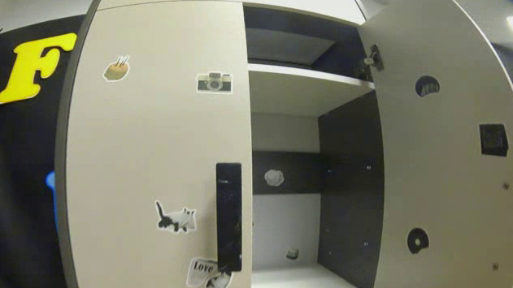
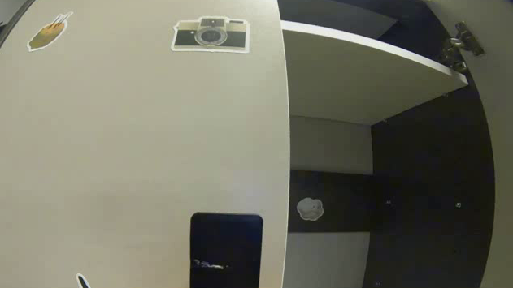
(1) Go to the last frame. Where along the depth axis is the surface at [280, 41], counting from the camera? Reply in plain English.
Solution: About 16.8 cm.
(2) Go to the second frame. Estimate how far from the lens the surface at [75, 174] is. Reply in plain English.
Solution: The surface at [75, 174] sits about 12.7 cm away.
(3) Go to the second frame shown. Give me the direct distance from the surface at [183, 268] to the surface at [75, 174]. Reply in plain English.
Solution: About 9.2 cm.
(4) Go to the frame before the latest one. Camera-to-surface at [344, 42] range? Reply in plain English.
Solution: Looks like 51.9 cm.
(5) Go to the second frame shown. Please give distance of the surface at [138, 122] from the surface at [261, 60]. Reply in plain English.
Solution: Roughly 8.7 cm in a straight line.
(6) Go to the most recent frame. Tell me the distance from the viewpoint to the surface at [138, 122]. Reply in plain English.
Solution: Its depth is about 14.0 cm.
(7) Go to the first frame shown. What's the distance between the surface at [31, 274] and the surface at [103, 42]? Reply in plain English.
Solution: Estimated: 81.3 cm.
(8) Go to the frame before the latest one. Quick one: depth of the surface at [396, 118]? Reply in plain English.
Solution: The camera is 38.2 cm from the surface at [396, 118].
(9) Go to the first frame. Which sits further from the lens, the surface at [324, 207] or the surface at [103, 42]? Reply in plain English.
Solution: I'd go with the surface at [324, 207].
